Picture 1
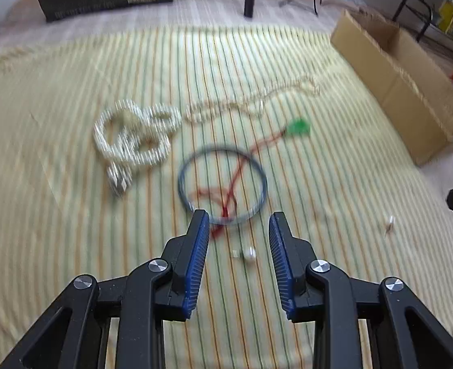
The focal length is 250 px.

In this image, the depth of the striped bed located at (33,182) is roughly 0.164 meters.
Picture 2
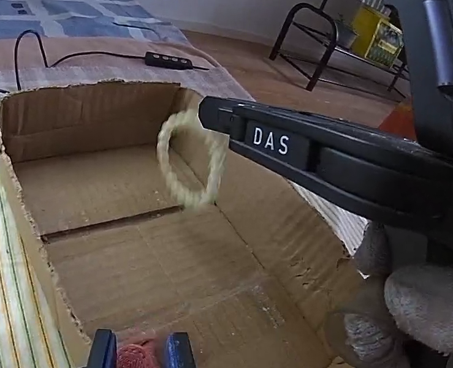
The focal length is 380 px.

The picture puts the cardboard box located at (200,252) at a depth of 0.264 meters.
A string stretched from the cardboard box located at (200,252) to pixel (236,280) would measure 0.032 meters.
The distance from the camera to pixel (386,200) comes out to 0.085 meters.
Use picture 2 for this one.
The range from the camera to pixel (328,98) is 1.828 meters.
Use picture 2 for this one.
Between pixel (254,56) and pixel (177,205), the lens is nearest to pixel (177,205).
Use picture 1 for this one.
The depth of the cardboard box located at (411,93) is 0.217 meters.
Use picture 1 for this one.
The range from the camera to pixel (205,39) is 0.282 meters.
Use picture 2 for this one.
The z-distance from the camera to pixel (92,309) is 0.197 meters.
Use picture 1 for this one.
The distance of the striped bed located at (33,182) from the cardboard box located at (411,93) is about 0.394 meters.
